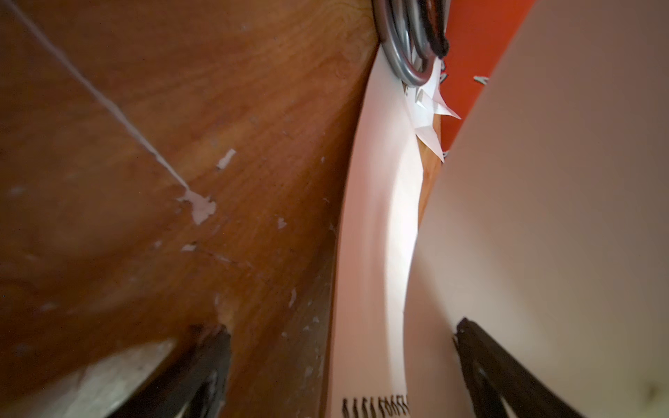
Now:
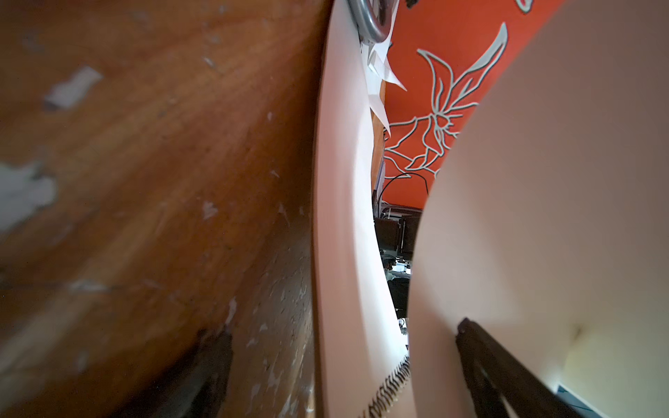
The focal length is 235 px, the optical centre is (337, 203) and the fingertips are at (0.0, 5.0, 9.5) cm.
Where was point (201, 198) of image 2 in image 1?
[277, 215]
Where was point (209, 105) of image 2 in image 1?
[284, 157]
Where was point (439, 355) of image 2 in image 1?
[438, 354]
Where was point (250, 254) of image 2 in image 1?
[306, 258]
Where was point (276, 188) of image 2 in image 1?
[327, 211]
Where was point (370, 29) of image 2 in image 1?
[409, 77]
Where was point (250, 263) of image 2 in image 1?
[307, 265]
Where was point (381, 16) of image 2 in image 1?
[423, 64]
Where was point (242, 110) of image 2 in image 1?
[304, 158]
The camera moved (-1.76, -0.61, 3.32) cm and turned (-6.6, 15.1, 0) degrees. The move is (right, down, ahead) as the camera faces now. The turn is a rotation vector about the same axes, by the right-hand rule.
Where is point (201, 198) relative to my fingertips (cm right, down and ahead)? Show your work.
Same point in image 1: (277, 215)
Lens distortion: small, but non-square pixels can throw off triangulation
Estimated depth: about 7.7 cm
Right of the camera = (x - centre x) * depth / focal length = (201 - 337) * 7.7 / 235 = -4.5 cm
Down from the camera = (y - centre y) * depth / focal length = (198 - 203) * 7.7 / 235 = -0.2 cm
From the fingertips = (right, down, depth) - fingertips = (-4.5, -0.2, 7.7) - (0.0, 5.0, 9.5) = (-4.5, -5.2, -1.8) cm
Would closing now pinch that exact spot? no
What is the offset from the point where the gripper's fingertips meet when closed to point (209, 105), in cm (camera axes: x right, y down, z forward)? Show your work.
Same point in image 1: (284, 157)
Lens distortion: small, but non-square pixels can throw off triangulation
Estimated depth: about 7.7 cm
Right of the camera: about -4.2 cm
Down from the camera: about -3.0 cm
From the fingertips = (right, down, depth) - fingertips = (-4.2, -3.0, 7.7) - (0.0, 5.0, 9.5) = (-4.2, -8.0, -1.8) cm
Would closing now pinch that exact spot? no
